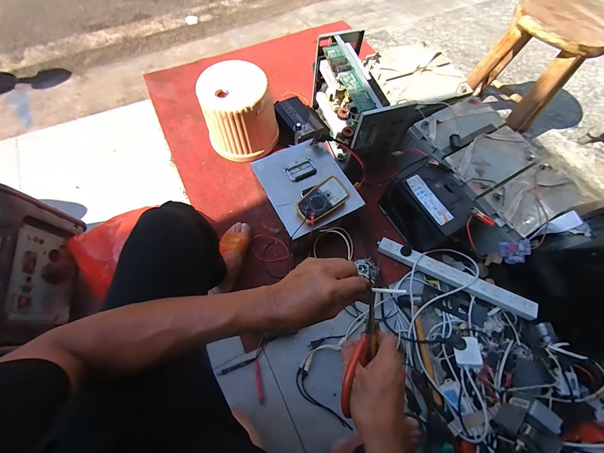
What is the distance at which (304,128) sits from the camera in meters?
1.051

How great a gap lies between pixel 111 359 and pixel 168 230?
204 mm

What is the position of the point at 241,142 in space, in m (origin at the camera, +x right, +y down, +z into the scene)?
(-0.229, -0.320, 0.983)

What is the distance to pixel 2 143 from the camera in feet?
3.675

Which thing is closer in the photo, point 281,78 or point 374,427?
point 374,427

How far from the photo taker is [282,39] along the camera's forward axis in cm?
142.2

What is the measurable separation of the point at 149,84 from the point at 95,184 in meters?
0.545

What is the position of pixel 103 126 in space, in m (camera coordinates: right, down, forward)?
(-0.828, -0.416, 1.081)

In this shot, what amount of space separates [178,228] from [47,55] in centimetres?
160.2

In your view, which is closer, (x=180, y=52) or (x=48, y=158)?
(x=48, y=158)

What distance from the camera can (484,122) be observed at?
3.059 ft

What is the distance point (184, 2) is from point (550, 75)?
73.48 inches

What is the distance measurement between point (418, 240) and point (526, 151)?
0.479m

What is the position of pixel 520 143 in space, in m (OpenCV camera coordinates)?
(0.765, -0.290, 0.909)

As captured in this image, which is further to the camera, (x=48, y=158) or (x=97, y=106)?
(x=97, y=106)

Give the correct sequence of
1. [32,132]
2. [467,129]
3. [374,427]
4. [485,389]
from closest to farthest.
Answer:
[374,427] < [485,389] < [467,129] < [32,132]

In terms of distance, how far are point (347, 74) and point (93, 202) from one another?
3.394 ft

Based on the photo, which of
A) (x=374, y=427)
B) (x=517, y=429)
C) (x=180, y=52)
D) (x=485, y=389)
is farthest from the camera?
(x=180, y=52)

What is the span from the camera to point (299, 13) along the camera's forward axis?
4.986 ft

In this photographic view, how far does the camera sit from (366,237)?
980mm

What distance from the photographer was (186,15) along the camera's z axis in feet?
4.882

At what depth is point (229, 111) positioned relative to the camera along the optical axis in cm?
85.7

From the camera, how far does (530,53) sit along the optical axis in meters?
1.457
